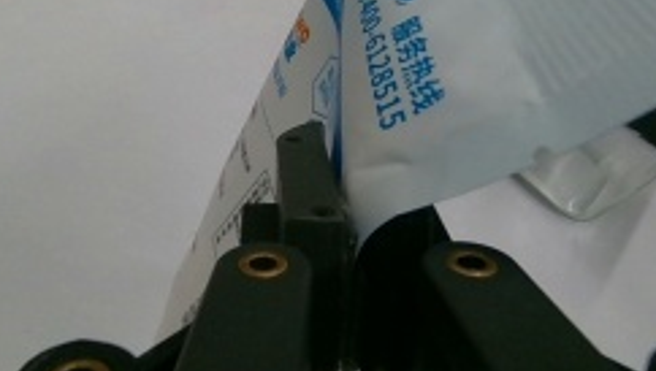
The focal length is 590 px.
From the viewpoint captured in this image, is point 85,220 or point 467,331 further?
point 85,220

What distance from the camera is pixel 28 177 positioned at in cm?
23.0

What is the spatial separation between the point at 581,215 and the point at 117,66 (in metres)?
0.249

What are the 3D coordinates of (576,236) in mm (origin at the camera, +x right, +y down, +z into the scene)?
(128, 26, 321)

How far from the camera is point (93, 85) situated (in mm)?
265

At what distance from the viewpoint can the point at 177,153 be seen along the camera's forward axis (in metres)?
0.261

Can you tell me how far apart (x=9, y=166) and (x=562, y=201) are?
0.267 m

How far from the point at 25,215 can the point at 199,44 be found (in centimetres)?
12.9

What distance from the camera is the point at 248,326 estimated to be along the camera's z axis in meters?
0.063

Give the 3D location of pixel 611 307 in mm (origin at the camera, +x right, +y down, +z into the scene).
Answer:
(137, 59, 303)

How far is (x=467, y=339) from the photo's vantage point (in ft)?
0.209

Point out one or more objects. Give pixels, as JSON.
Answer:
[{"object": "pouch", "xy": [470, 52]}, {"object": "clear jar", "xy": [632, 155]}]

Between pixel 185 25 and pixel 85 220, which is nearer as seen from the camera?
pixel 85 220

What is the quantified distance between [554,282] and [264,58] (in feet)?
0.607

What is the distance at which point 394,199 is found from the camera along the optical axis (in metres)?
0.087

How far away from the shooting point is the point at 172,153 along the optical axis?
0.854ft

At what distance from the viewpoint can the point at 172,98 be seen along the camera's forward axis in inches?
10.92

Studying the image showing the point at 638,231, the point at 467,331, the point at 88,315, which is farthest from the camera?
the point at 638,231
